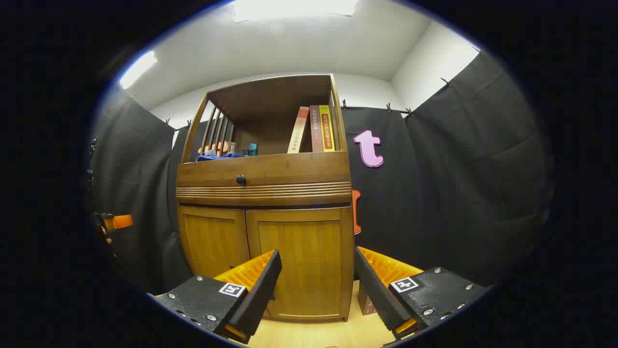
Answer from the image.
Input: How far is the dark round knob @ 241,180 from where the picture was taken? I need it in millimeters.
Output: Estimated at 357 mm.
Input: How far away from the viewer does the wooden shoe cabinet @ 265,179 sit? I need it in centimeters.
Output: 38.5 cm, roughly.
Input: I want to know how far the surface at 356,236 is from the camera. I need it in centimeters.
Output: About 86.1 cm.
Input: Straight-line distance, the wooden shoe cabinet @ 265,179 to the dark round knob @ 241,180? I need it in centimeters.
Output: They're about 6.4 cm apart.
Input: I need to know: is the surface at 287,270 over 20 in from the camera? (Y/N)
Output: N
